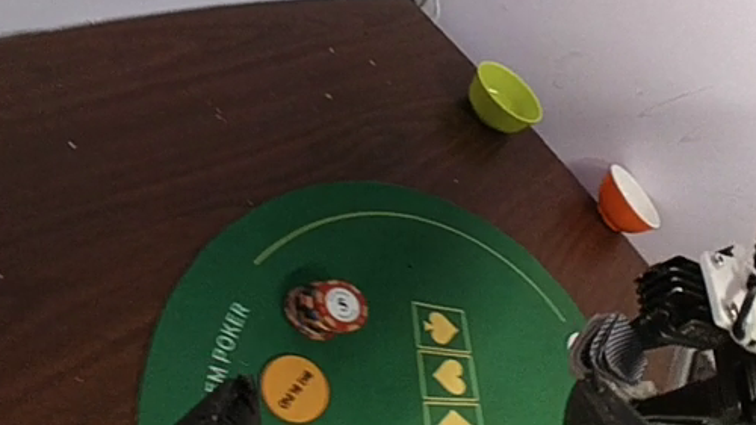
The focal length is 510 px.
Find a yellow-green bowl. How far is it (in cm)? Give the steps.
Location: (496, 105)
Opposite edges: (476, 74), (528, 126)
Apparent span = √((528 − 476)² + (126 − 74)²) = 74 px
Physical span ≈ 9.8 cm
Distance = focal length × physical span / apparent span = 510 × 9.8 / 74 = 67.5 cm
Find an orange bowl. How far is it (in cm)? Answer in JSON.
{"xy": [628, 210], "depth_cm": 66.8}
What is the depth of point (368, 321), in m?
0.390
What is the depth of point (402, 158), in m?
0.550
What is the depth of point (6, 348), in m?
0.223
